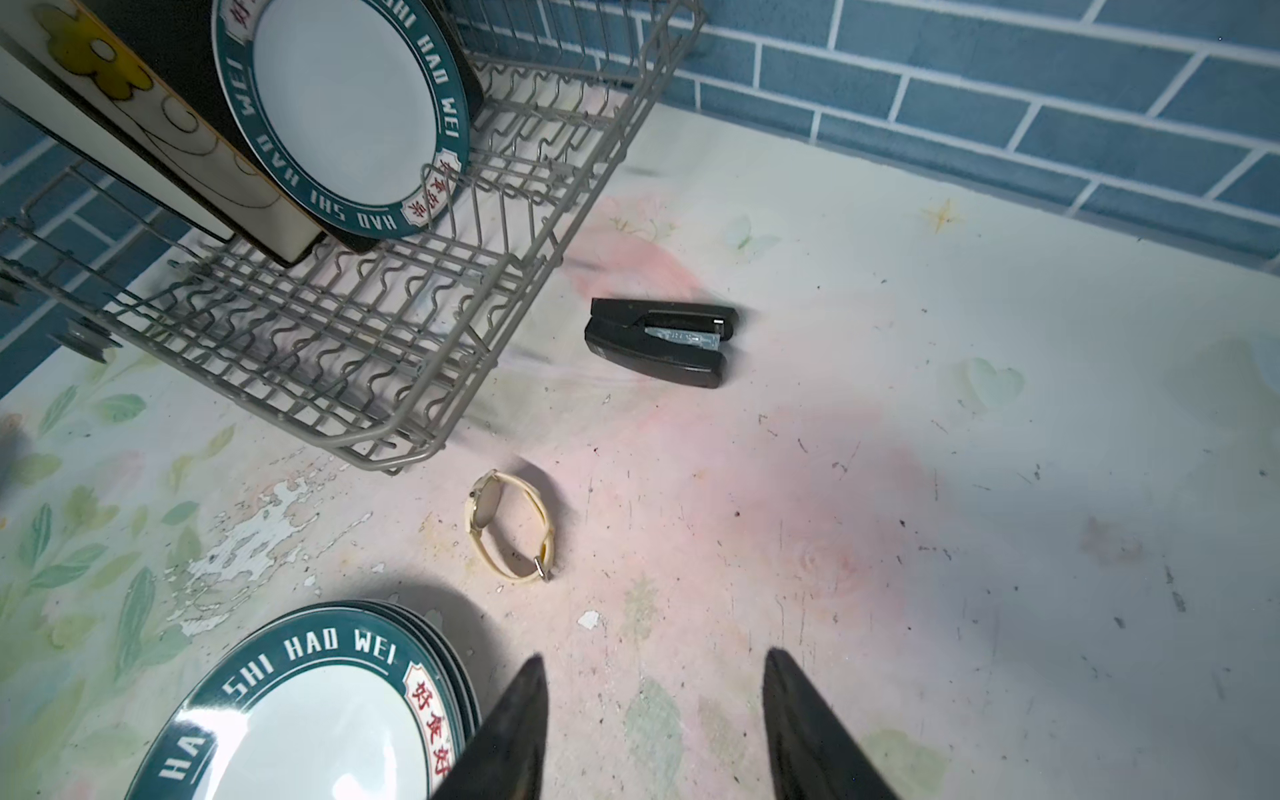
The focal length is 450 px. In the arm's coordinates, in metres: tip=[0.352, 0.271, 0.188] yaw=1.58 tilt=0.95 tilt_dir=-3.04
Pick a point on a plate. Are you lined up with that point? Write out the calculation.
Plate: at (340, 76)
Where the gripper would land if it went straight down: (688, 667)
Error right in the picture ≈ -0.235 m
Error up in the picture ≈ 0.352 m
Picture right, in the arm's axes = (cos(yaw), sin(yaw)) = (cos(1.58), sin(1.58)) = (-0.009, 1.000)
Picture up, in the arm's axes = (-sin(yaw), cos(yaw)) = (-1.000, -0.009)
Move = error right × picture right + error up × picture up = -0.235 × (-0.009, 1.000) + 0.352 × (-1.000, -0.009) = (-0.350, -0.238) m
Goal = tip + move = (0.352, 0.271) + (-0.350, -0.238) = (0.002, 0.033) m
Length of the move = √((-0.350)² + (-0.238)²) = 0.423 m
Lined up (within 0.02 m)? 0.423 ≥ 0.02, so no
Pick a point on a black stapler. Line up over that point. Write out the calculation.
Black stapler: at (660, 340)
Where the gripper would land if it went straight down: (688, 667)
Error right in the picture ≈ -0.011 m
Error up in the picture ≈ 0.185 m
Picture right, in the arm's axes = (cos(yaw), sin(yaw)) = (cos(1.58), sin(1.58)) = (-0.009, 1.000)
Picture up, in the arm's axes = (-sin(yaw), cos(yaw)) = (-1.000, -0.009)
Move = error right × picture right + error up × picture up = -0.011 × (-0.009, 1.000) + 0.185 × (-1.000, -0.009) = (-0.185, -0.013) m
Goal = tip + move = (0.352, 0.271) + (-0.185, -0.013) = (0.167, 0.258) m
Length of the move = √((-0.185)² + (-0.013)²) = 0.185 m
Lined up before the move (within 0.02 m)? 0.185 ≥ 0.02, so no
